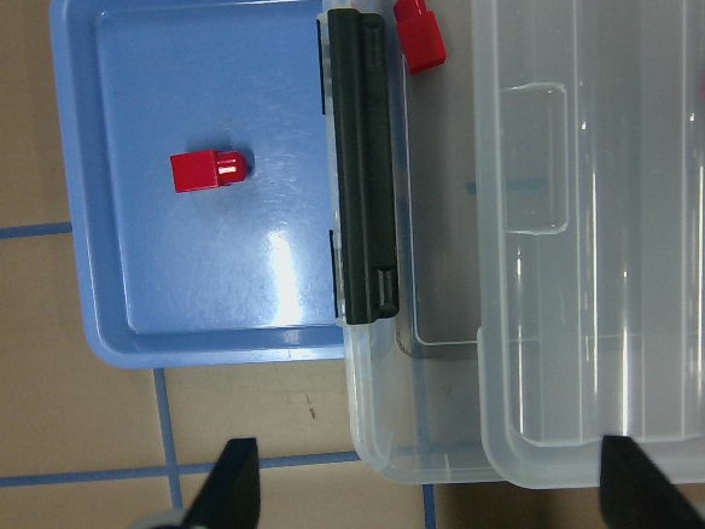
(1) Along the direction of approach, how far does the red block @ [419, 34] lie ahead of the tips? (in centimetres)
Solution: 30.1 centimetres
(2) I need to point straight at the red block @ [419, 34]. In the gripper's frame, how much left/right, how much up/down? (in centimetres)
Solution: right: 1.1 centimetres, up: 19.0 centimetres
